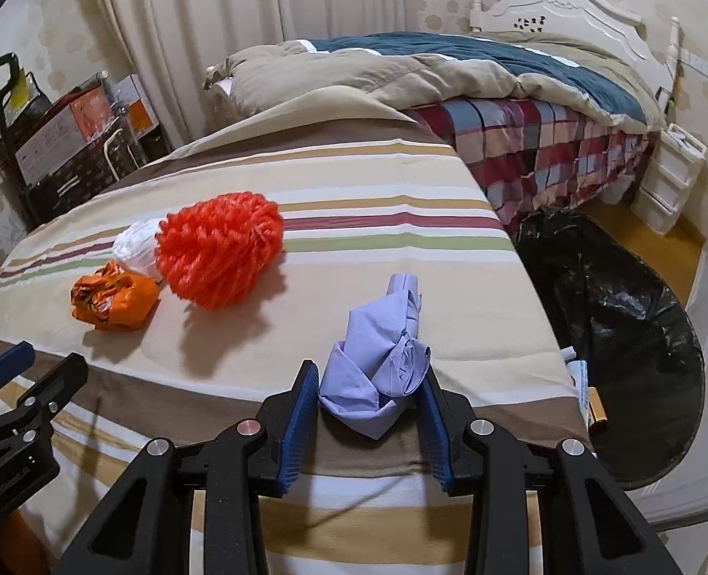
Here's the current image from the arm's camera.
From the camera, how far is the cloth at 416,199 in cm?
20.6cm
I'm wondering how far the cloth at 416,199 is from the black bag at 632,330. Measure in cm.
28.8cm
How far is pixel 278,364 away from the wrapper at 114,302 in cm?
10.5cm
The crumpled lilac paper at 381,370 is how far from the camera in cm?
10.7cm
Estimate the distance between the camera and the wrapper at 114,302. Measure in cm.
13.7cm
